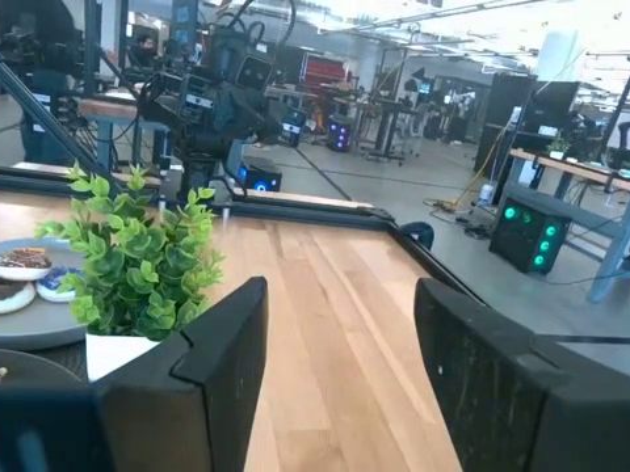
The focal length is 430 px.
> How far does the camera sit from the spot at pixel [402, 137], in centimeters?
Estimated at 491.8 cm.
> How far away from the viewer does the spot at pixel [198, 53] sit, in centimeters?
Its depth is about 58.5 cm.
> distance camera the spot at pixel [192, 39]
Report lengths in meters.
Depth: 0.585 m.
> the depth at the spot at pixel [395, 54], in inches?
About 183.5 in from the camera.
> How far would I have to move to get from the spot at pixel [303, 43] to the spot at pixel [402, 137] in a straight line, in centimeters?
approx 148.7 cm
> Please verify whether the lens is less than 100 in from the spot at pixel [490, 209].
no
